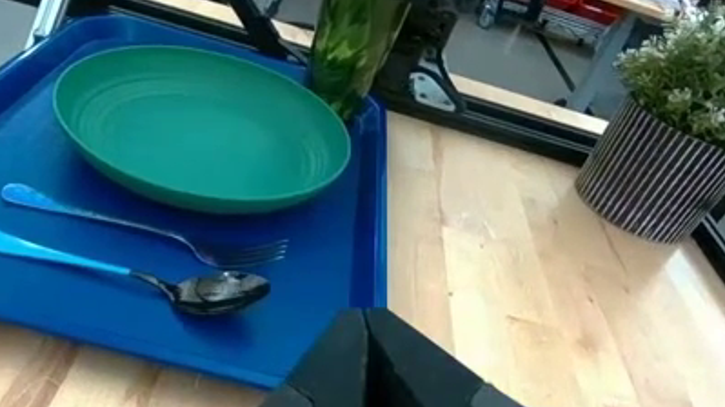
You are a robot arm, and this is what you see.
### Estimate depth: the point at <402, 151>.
62.1 cm.

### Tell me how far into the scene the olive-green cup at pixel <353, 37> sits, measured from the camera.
53.4 cm.

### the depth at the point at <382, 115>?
61.7 cm.

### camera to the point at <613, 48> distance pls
278.4 cm.

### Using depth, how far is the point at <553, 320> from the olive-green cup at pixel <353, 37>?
29.4 cm.

